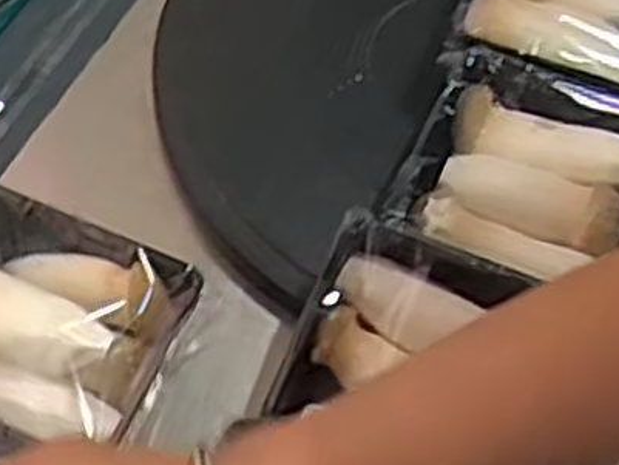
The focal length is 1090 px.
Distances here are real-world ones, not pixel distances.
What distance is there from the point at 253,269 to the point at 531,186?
0.161 metres

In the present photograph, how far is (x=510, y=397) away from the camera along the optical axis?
41.7cm

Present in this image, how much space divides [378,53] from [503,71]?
0.313 ft

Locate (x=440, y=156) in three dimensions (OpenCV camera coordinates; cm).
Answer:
(7.1, -4.1, 59.5)

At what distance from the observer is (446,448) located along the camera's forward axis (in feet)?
1.365

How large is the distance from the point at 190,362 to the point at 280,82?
0.597 ft

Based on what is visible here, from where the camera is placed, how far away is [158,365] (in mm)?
563

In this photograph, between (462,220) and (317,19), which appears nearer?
(462,220)

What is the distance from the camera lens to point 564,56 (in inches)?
24.95

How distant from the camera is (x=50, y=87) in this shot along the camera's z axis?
0.695m

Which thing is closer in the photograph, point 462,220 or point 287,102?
point 462,220

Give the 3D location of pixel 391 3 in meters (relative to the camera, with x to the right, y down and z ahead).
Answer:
(0.054, -0.150, 0.712)

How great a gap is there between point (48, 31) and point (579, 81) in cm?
34.1

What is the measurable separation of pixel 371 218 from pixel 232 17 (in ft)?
0.627

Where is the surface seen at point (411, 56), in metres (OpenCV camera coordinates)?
(0.065, -0.112, 0.696)

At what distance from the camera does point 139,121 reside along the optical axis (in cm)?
67.5

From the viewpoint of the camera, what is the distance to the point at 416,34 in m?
0.705

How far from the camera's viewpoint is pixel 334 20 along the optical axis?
0.699 m

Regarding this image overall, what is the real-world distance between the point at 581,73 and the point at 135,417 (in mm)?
315

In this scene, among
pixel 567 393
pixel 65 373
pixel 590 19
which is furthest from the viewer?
pixel 590 19

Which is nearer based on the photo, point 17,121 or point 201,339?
point 201,339

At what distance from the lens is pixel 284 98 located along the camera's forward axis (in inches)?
26.39

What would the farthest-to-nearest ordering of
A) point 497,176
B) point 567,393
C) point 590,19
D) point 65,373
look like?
point 590,19, point 497,176, point 65,373, point 567,393
